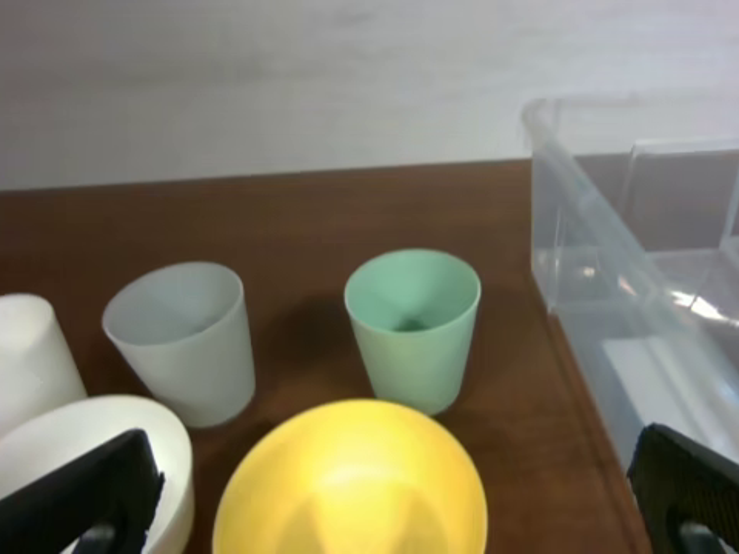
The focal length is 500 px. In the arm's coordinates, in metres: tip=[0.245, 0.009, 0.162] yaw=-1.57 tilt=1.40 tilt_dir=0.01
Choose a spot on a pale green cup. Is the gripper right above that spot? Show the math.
Pale green cup: at (414, 287)
Spot straight below the gripper: below the picture
Error right in the picture ≈ 0.004 m
Error up in the picture ≈ 0.205 m
Picture right, in the arm's axes = (cos(yaw), sin(yaw)) = (cos(-1.57), sin(-1.57)) = (0.001, -1.000)
Picture up, in the arm's axes = (-sin(yaw), cos(yaw)) = (1.000, 0.001)
Move = error right × picture right + error up × picture up = 0.004 × (0.001, -1.000) + 0.205 × (1.000, 0.001) = (0.205, -0.004) m
Target = tip + move = (0.245, 0.009) + (0.205, -0.004) = (0.450, 0.005) m
Length of the move = √(0.205² + (-0.004)²) = 0.205 m
Lined up (within 0.02 m)? 0.205 ≥ 0.02, so no
